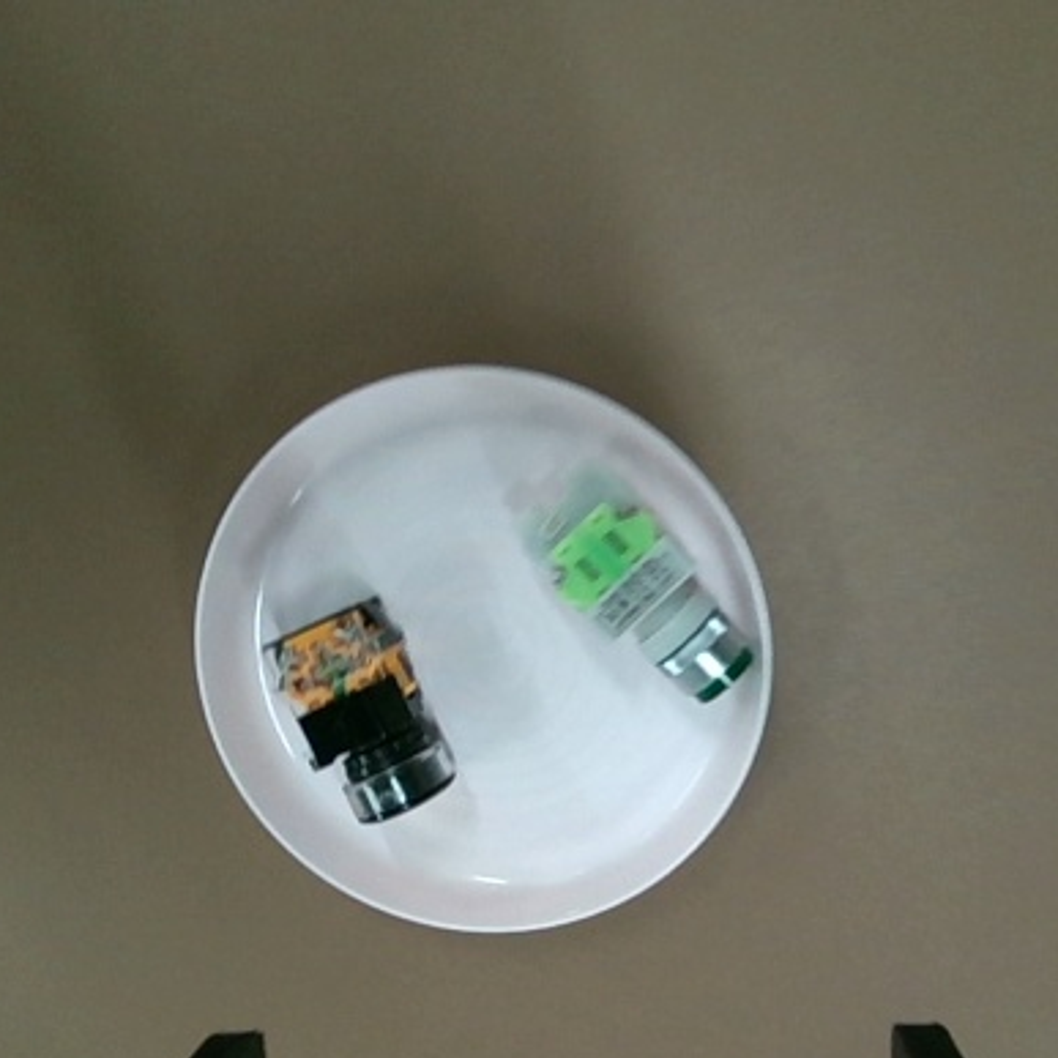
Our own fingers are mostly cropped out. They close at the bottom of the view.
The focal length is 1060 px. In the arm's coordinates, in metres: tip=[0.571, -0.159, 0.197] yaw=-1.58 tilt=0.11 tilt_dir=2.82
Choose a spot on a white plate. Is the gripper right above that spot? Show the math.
White plate: pixel (597, 777)
Going straight down, the gripper lands at: (630, 708)
Error right in the image ≈ -0.012 m
Error up in the image ≈ -0.024 m
Image right, in the arm's axes = (cos(yaw), sin(yaw)) = (cos(-1.58), sin(-1.58)) = (-0.009, -1.000)
Image up, in the arm's axes = (-sin(yaw), cos(yaw)) = (1.000, -0.009)
Move = error right × image right + error up × image up = -0.012 × (-0.009, -1.000) + (-0.024) × (1.000, -0.009) = (-0.024, 0.012) m
Target = tip + move = (0.571, -0.159) + (-0.024, 0.012) = (0.547, -0.147) m
Distance to move = √((-0.024)² + 0.012²) = 0.027 m
Lined up (within 0.02 m)? 0.027 ≥ 0.02, so no
